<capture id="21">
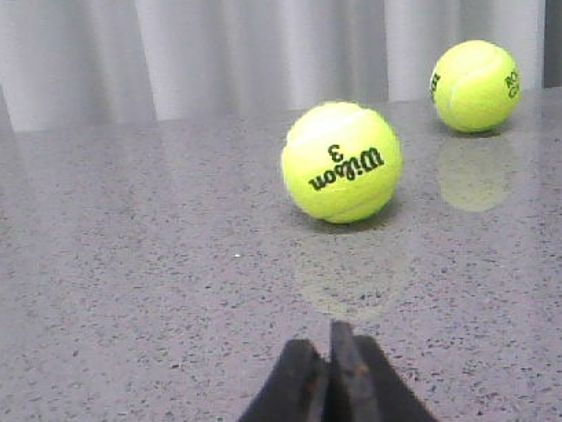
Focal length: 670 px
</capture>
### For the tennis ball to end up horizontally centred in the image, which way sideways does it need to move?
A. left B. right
A

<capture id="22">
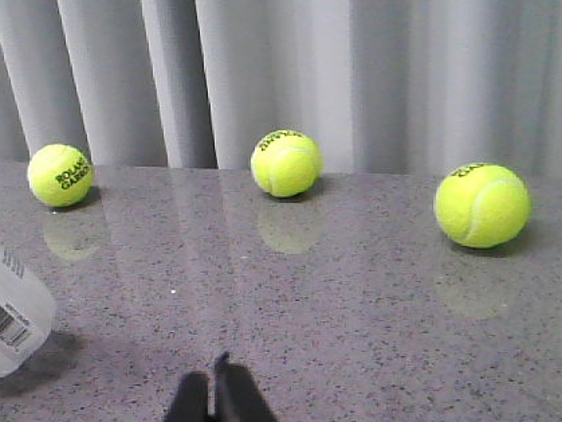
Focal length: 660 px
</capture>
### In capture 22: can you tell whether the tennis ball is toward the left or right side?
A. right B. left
B

